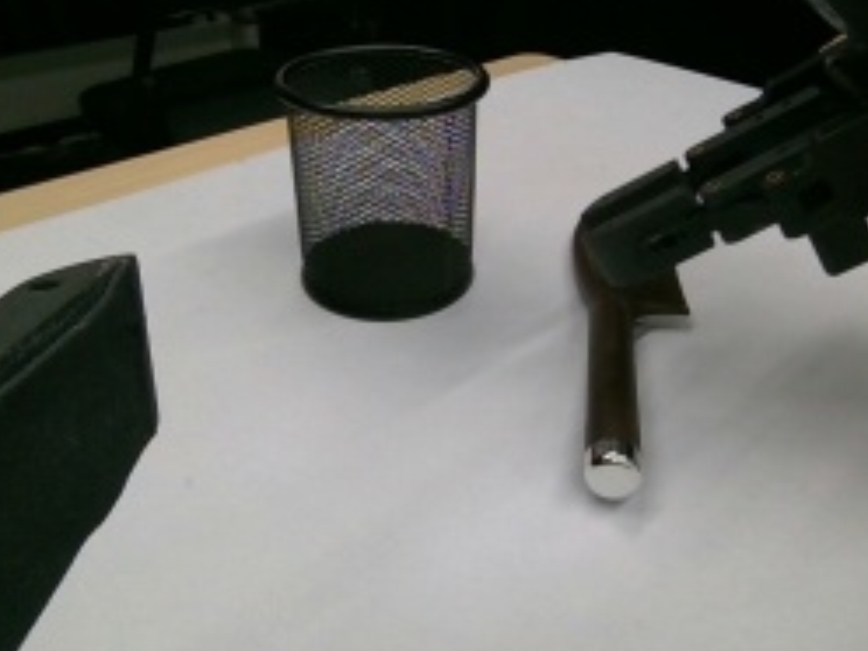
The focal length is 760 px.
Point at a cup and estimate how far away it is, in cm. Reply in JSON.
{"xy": [358, 239], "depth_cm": 32.0}
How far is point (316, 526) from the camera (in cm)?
24.3
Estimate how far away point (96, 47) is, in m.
1.525
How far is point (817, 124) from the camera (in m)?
0.256
